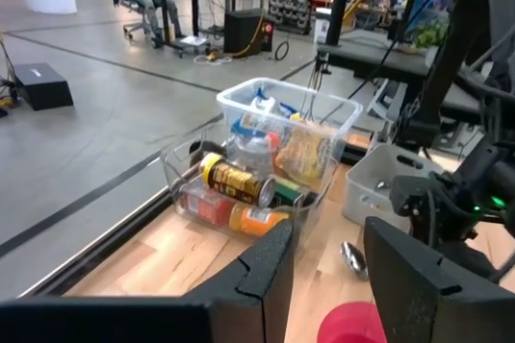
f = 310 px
You point straight at the shiny metal spoon at (x=353, y=258) after moving 6.8 centimetres to the right and 22.7 centimetres down.
The gripper's remaining advance to be level with the shiny metal spoon at (x=353, y=258) is 30.9 centimetres.
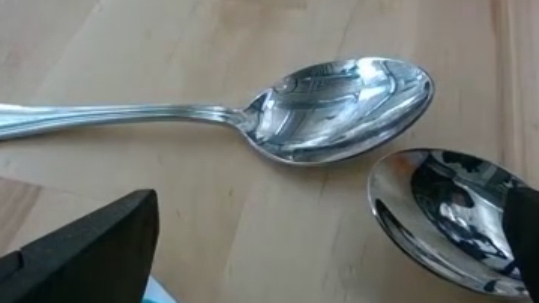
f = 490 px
You point straight at the shiny metal spoon at (x=341, y=105) after moving 0.6 centimetres to the right and 0.9 centimetres up.
The gripper's remaining advance to be level with the shiny metal spoon at (x=341, y=105) is 4.7 centimetres.
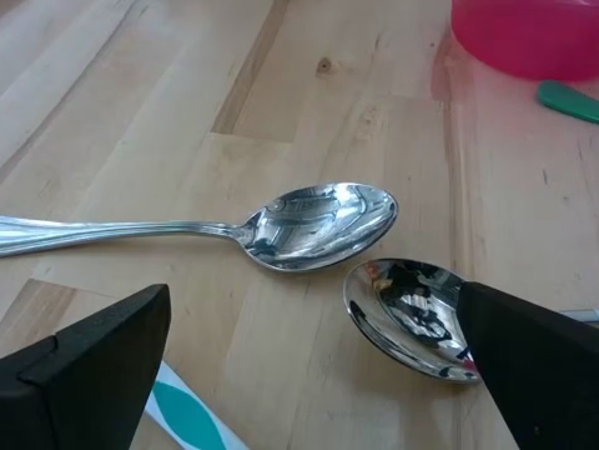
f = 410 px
You point straight at the polished steel spoon at (x=317, y=225) after moving 0.5 centimetres to the right and 0.4 centimetres up.
The gripper's remaining advance to be level with the pink bowl at (x=558, y=39) is 11.2 centimetres.
